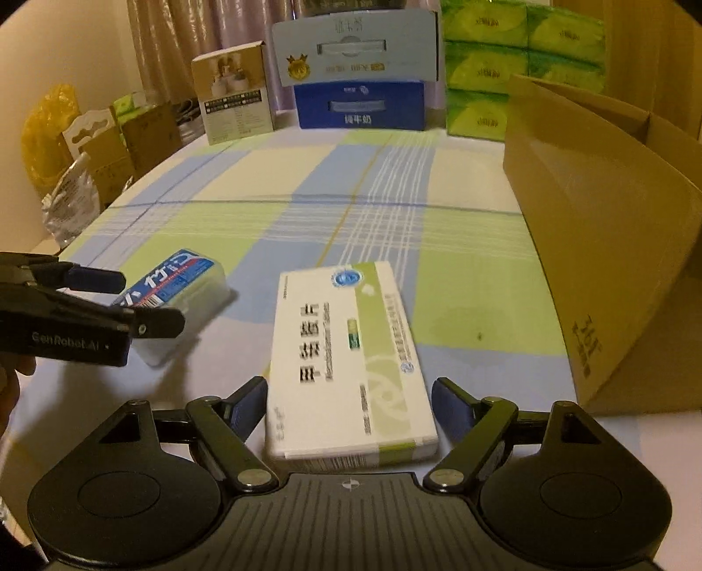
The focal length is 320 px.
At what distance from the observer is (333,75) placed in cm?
44.8

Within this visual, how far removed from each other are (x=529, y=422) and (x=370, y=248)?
20.0 cm

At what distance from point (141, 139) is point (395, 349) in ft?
4.27

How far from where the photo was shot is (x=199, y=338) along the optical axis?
203 millimetres

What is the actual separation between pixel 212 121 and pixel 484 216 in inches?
20.26

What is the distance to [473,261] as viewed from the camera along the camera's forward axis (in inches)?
9.42

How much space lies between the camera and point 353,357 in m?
0.14

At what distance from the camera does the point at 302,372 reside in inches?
5.30

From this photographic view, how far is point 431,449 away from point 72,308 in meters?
0.16

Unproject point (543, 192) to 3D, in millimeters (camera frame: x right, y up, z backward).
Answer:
(151, 88, -214)

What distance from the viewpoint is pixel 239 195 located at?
0.36 meters

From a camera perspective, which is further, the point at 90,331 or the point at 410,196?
the point at 410,196

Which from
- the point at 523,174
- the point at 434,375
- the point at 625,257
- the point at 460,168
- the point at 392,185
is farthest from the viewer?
the point at 460,168

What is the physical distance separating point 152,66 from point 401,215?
197.1 centimetres

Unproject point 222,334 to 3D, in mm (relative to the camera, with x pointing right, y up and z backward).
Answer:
(-84, -19, -205)

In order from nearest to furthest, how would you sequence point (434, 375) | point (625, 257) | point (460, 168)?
point (625, 257), point (434, 375), point (460, 168)

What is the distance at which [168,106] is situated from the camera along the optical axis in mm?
1068

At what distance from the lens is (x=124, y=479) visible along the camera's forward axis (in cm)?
4.7

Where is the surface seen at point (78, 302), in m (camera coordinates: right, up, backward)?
(-0.127, 0.001, -0.115)

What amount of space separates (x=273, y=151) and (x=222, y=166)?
83 mm

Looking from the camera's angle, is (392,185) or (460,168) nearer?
(392,185)

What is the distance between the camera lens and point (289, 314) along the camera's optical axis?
0.533ft

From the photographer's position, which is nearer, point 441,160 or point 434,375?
point 434,375
